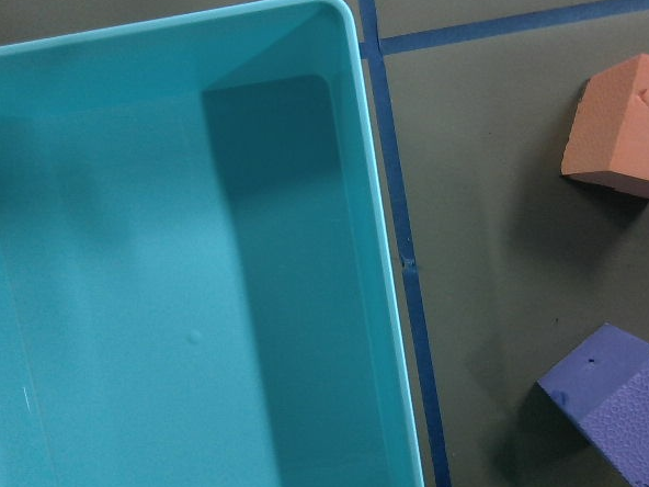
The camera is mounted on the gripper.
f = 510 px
Which is the closer of the two, the point at [132, 192] or the point at [16, 48]? -> point at [16, 48]
I'd like the distance from the camera to the point at [140, 279]. Answer in metres. -> 0.325
What's the distance to the point at [596, 199] from the camera position in metres? -> 0.319
Tell me the distance from the viewpoint to the point at [610, 9]. Answer in metres. -> 0.306
How far into the scene is the point at [105, 10], counting from the camera in metres? -> 0.309
how far away is the point at [568, 257] from the camera in this shot
Answer in metres. -> 0.323
Give an estimate of the distance between the point at [610, 9] and the point at [140, 279]. Answer in metres. -> 0.335
How far is it from the point at [132, 192] over to the point at [105, 10] in metres? -> 0.110
